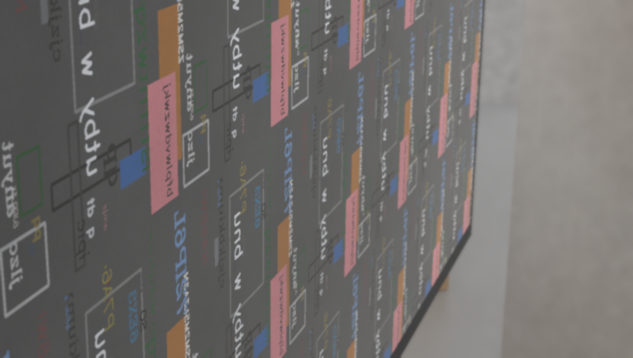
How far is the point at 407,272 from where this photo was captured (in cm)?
55.2

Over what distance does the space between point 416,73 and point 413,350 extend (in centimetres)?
215.4

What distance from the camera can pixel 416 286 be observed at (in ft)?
1.888

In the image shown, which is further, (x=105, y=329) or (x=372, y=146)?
(x=372, y=146)

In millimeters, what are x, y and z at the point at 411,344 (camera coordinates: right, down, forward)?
(214, 373, 2655)

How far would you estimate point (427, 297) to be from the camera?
1.996 ft

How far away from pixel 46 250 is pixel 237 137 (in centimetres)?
10.0

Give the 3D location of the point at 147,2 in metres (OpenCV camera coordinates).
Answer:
(-0.037, -0.039, 0.262)

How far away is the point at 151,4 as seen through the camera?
0.264m

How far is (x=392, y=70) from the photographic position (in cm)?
48.1

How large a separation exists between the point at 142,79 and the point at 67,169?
3.6cm

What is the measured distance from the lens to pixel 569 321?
110.2 cm

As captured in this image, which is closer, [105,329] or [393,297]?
[105,329]

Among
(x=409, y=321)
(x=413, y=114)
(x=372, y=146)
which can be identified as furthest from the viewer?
(x=409, y=321)

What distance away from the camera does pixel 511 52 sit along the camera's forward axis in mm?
4669

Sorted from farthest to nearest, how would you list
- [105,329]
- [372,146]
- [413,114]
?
1. [413,114]
2. [372,146]
3. [105,329]

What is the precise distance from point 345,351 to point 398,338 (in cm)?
9.4

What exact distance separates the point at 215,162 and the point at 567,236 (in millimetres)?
830

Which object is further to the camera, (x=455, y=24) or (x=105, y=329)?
(x=455, y=24)

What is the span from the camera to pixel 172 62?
278 mm

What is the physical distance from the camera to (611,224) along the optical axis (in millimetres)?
1007

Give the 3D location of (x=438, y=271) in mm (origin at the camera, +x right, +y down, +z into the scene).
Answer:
(65, 49, 627)

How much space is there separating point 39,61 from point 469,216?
1.653 feet
